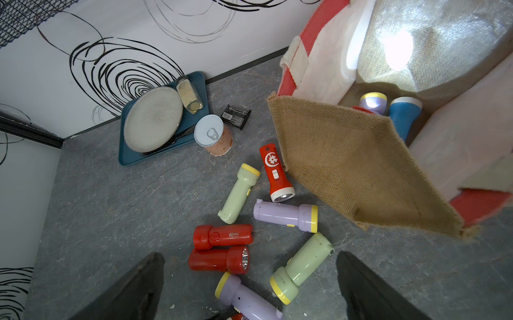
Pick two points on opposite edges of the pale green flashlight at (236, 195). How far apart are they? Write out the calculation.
Real size ≈ 11.8 cm
Opposite edges: (224, 221), (252, 167)
Size in pixels = √((252 − 224)² + (221 − 167)²) = 61 px
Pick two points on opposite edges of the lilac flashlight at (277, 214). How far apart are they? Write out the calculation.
Real size ≈ 11.8 cm
Opposite edges: (253, 212), (317, 219)
Size in pixels = √((317 − 253)² + (219 − 212)²) = 64 px
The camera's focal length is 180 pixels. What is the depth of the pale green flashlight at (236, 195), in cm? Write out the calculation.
Depth = focal length × real size ÷ size in pixels = 180 × 11.8 ÷ 61 = 34.8 cm
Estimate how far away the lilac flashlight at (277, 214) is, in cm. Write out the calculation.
Depth = focal length × real size ÷ size in pixels = 180 × 11.8 ÷ 64 = 33.2 cm
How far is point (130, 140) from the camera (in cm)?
52.3
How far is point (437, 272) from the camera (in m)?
0.278
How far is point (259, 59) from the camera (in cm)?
52.8
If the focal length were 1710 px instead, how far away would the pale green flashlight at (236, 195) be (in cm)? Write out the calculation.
Depth = focal length × real size ÷ size in pixels = 1710 × 11.8 ÷ 61 = 330.8 cm
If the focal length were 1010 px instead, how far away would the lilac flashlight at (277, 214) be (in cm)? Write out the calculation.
Depth = focal length × real size ÷ size in pixels = 1010 × 11.8 ÷ 64 = 186.2 cm
